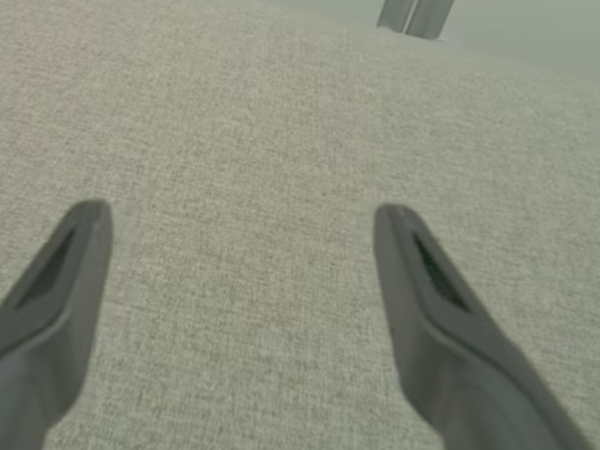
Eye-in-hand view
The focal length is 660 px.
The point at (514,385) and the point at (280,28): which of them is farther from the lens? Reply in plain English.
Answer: The point at (280,28), it's more distant.
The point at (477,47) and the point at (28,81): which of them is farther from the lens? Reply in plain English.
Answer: The point at (477,47), it's more distant.
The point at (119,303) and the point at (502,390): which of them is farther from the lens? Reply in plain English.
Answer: The point at (119,303), it's more distant.
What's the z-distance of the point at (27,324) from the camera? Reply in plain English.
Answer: Somewhere near 7.6 centimetres.
